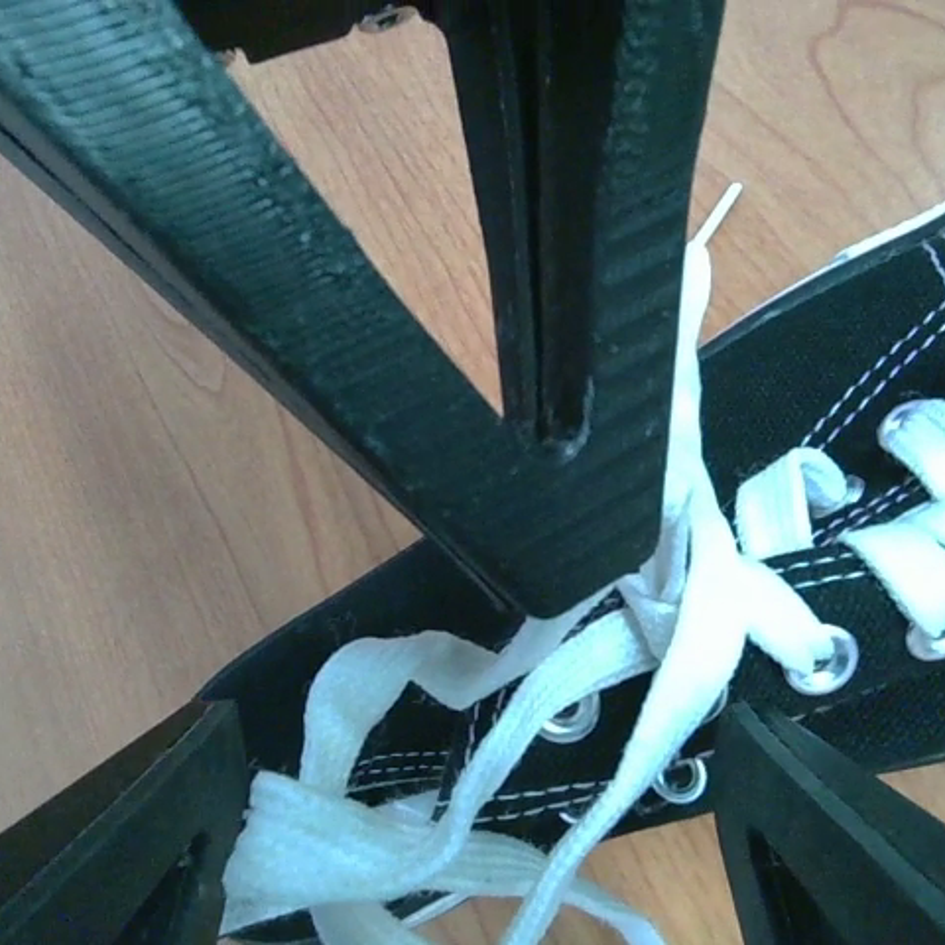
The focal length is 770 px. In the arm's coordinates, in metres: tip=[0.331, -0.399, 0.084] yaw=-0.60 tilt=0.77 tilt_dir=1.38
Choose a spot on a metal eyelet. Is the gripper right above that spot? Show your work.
Metal eyelet: pixel (833, 670)
Spot straight below the gripper: (500, 749)
Error right in the image ≈ 0.043 m
Error up in the image ≈ 0.010 m
Image right, in the arm's axes = (cos(yaw), sin(yaw)) = (cos(-0.60), sin(-0.60)) = (0.825, -0.565)
Image up, in the arm's axes = (-sin(yaw), cos(yaw)) = (0.565, 0.825)
Move = error right × image right + error up × image up = 0.043 × (0.825, -0.565) + 0.010 × (0.565, 0.825) = (0.041, -0.016) m
Goal = tip + move = (0.331, -0.399) + (0.041, -0.016) = (0.372, -0.415) m
Distance to move = √(0.041² + (-0.016)²) = 0.044 m
Lined up (within 0.02 m)? 0.044 ≥ 0.02, so no
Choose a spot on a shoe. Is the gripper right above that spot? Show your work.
Shoe: pixel (879, 562)
Spot straight below the gripper: (500, 749)
Error right in the image ≈ 0.050 m
Error up in the image ≈ 0.023 m
Image right, in the arm's axes = (cos(yaw), sin(yaw)) = (cos(-0.60), sin(-0.60)) = (0.825, -0.565)
Image up, in the arm's axes = (-sin(yaw), cos(yaw)) = (0.565, 0.825)
Move = error right × image right + error up × image up = 0.050 × (0.825, -0.565) + 0.023 × (0.565, 0.825) = (0.054, -0.009) m
Goal = tip + move = (0.331, -0.399) + (0.054, -0.009) = (0.385, -0.408) m
Distance to move = √(0.054² + (-0.009)²) = 0.055 m
Lined up (within 0.02 m)? 0.055 ≥ 0.02, so no
